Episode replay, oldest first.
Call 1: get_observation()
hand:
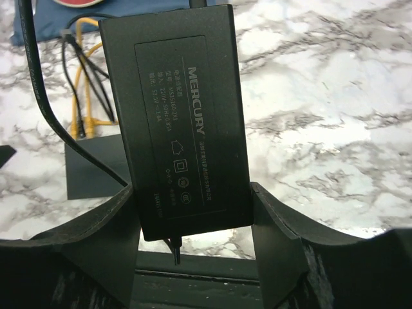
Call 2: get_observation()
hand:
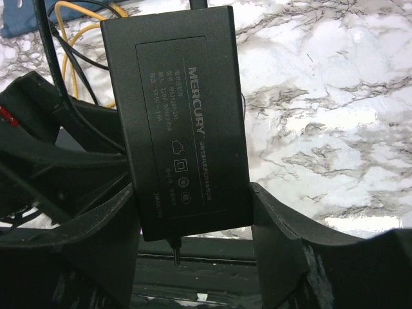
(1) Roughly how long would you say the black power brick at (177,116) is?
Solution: 10.3 cm.
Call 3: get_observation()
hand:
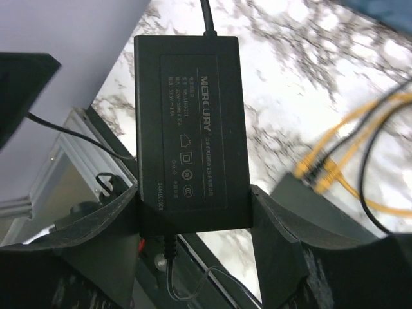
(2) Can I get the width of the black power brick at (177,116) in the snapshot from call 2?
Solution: 5.5 cm.
